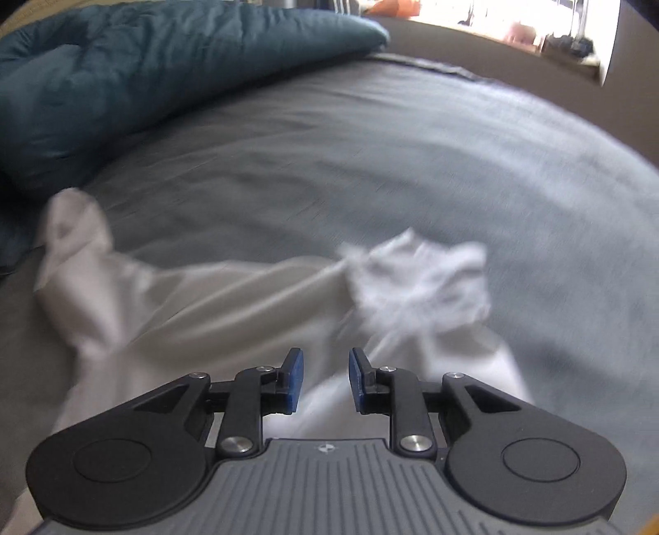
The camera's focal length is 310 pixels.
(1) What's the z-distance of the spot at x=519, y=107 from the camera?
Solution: ~59.0 cm.
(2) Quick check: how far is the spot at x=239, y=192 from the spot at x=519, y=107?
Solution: ~73.0 cm.
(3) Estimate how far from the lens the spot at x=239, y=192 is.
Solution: ~36.6 cm.
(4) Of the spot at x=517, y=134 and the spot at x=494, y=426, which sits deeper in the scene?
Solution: The spot at x=517, y=134.
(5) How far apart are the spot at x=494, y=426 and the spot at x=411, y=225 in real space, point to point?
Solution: ~28.2 cm.
